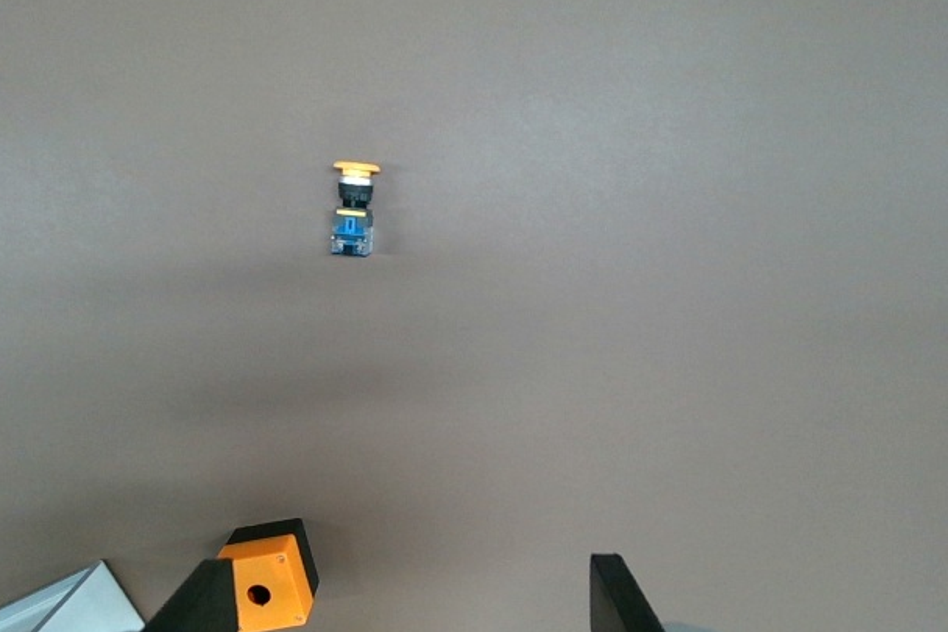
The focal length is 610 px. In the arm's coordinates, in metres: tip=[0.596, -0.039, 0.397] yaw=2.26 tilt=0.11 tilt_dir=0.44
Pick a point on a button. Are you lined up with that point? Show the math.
Button: pixel (357, 205)
Where the gripper would land: (447, 316)
Offset right in the image ≈ -0.074 m
Offset up in the image ≈ 0.101 m
Image right, in the arm's axes = (cos(yaw), sin(yaw)) = (cos(2.26), sin(2.26)) = (-0.636, 0.772)
Image up, in the arm's axes = (-sin(yaw), cos(yaw)) = (-0.772, -0.636)
Move = offset right × image right + offset up × image up = -0.074 × (-0.636, 0.772) + 0.101 × (-0.772, -0.636) = (-0.031, -0.121) m
New position = tip + move = (0.596, -0.039) + (-0.031, -0.121) = (0.565, -0.160) m
Distance to move = √((-0.031)² + (-0.121)²) = 0.125 m
Lined up (within 0.02 m)? 0.125 ≥ 0.02, so no
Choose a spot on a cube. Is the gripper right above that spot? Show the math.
Cube: pixel (270, 581)
Where the gripper would land: (447, 316)
Offset right in the image ≈ -0.164 m
Offset up in the image ≈ -0.234 m
Image right, in the arm's axes = (cos(yaw), sin(yaw)) = (cos(2.26), sin(2.26)) = (-0.636, 0.772)
Image up, in the arm's axes = (-sin(yaw), cos(yaw)) = (-0.772, -0.636)
Move = offset right × image right + offset up × image up = -0.164 × (-0.636, 0.772) + (-0.234) × (-0.772, -0.636) = (0.285, 0.022) m
New position = tip + move = (0.596, -0.039) + (0.285, 0.022) = (0.881, -0.017) m
Distance to move = √(0.285² + 0.022²) = 0.286 m
Lined up (within 0.02 m)? 0.286 ≥ 0.02, so no
